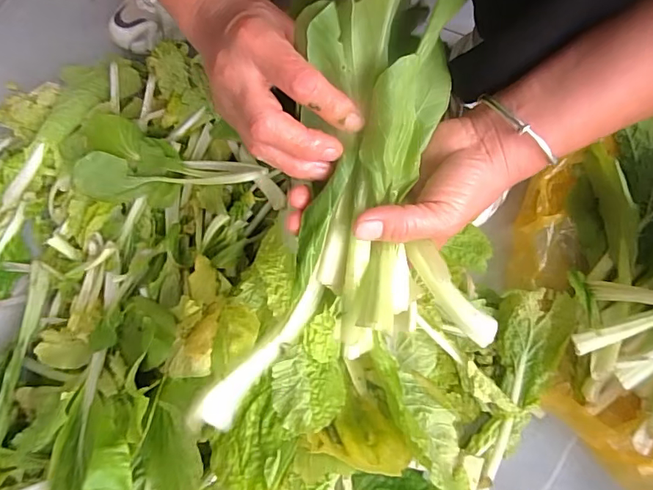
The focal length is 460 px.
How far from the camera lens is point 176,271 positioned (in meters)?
0.475

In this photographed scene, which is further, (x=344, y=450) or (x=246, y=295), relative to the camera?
(x=246, y=295)

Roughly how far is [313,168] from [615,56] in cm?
18.7

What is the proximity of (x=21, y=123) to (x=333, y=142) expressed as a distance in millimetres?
471

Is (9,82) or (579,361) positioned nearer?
(579,361)

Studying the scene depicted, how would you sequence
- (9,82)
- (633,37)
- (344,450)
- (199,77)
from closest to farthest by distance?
(633,37), (344,450), (199,77), (9,82)

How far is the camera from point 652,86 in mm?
242

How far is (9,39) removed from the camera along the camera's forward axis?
0.671 m

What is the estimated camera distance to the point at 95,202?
51.6 cm

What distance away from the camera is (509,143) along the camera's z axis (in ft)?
0.873

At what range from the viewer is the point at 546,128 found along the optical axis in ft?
0.861

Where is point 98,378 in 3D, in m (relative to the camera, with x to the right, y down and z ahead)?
(-0.198, 0.115, 0.442)

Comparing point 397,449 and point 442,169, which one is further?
point 397,449

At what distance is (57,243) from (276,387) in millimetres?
320

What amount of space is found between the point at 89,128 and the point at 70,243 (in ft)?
0.427

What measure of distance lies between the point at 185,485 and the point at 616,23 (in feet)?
1.345

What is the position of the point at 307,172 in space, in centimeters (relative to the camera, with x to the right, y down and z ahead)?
(-1.0, -4.4, 26.9)

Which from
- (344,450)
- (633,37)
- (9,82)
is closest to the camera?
(633,37)

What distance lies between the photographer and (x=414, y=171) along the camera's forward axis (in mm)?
278

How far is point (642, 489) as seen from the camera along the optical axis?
427 millimetres

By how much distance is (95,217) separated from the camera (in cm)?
51.8

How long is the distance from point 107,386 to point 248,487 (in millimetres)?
153

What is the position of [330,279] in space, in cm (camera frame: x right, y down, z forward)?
(0.4, 1.9, 27.9)
